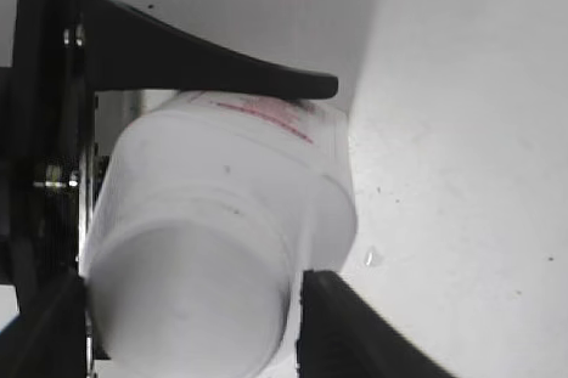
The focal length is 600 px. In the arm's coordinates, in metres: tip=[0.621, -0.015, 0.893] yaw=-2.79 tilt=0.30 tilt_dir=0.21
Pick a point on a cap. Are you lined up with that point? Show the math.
Cap: pixel (186, 299)
Where the gripper would land: (195, 316)
Error right in the picture ~ 0.001 m
Error up in the picture ~ 0.011 m
Picture right, in the arm's axes = (cos(yaw), sin(yaw)) = (cos(-2.79), sin(-2.79)) = (-0.939, -0.344)
Picture up, in the arm's axes = (-sin(yaw), cos(yaw)) = (0.344, -0.939)
Move = error right * picture right + error up * picture up = 0.001 * (-0.939, -0.344) + 0.011 * (0.344, -0.939) = (0.003, -0.011) m
New position = tip + move = (0.621, -0.015) + (0.003, -0.011) = (0.624, -0.026) m
Length of the move = sqrt(0.003**2 + (-0.011)**2) = 0.011 m
Lined up (within 0.02 m)? 0.011 < 0.02, so yes
